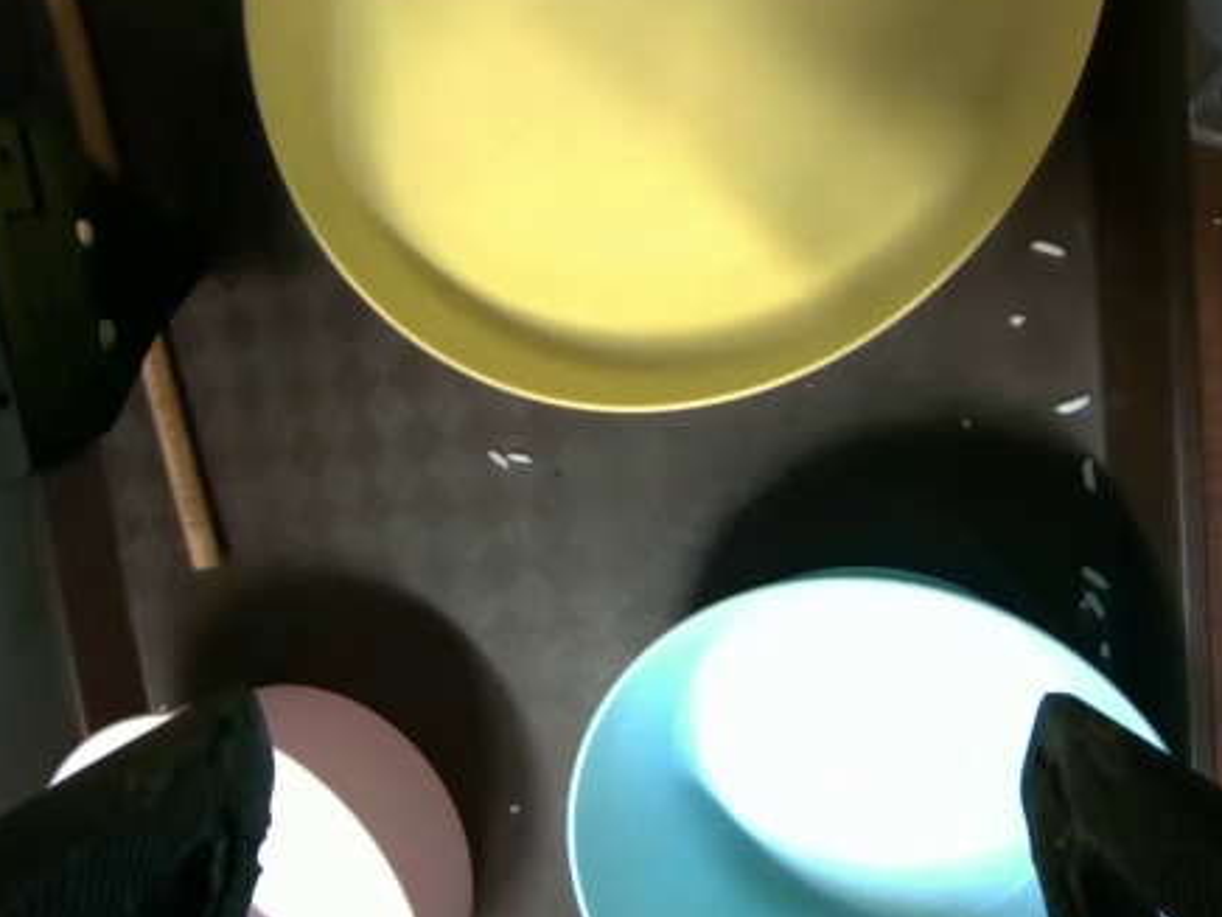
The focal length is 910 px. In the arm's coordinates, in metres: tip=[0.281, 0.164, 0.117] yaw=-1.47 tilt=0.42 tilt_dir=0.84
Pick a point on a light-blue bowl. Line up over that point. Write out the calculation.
Light-blue bowl: at (903, 677)
Going straight down, the gripper lands at: (790, 528)
Offset right in the picture: about 0.027 m
Offset up in the picture: about -0.033 m
Picture right, in the arm's axes = (cos(yaw), sin(yaw)) = (cos(-1.47), sin(-1.47)) = (0.101, -0.995)
Picture up, in the arm's axes = (-sin(yaw), cos(yaw)) = (0.995, 0.101)
Move = offset right * picture right + offset up * picture up = 0.027 * (0.101, -0.995) + (-0.033) * (0.995, 0.101) = (-0.030, -0.030) m
Target = tip + move = (0.281, 0.164) + (-0.030, -0.030) = (0.251, 0.134) m
Length of the move = sqrt((-0.030)^2 + (-0.030)^2) = 0.042 m
Lined up already (within 0.02 m)? 0.042 >= 0.02, so no
